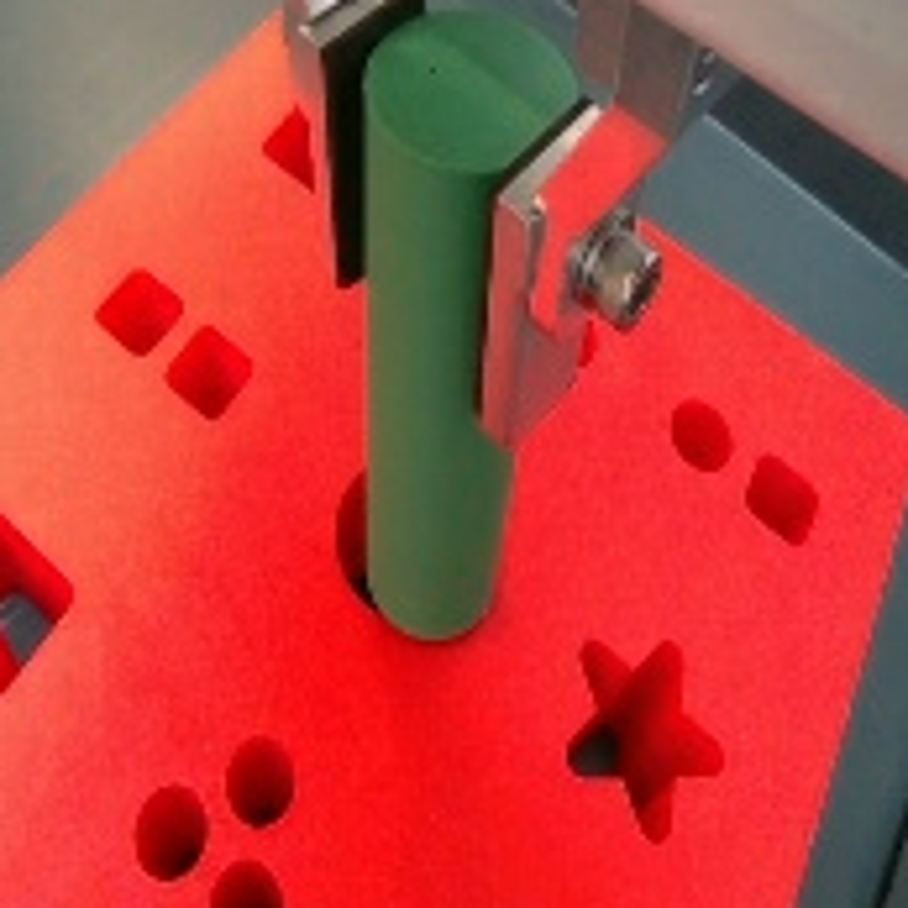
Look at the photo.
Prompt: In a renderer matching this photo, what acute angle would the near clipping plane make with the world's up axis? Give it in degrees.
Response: 56

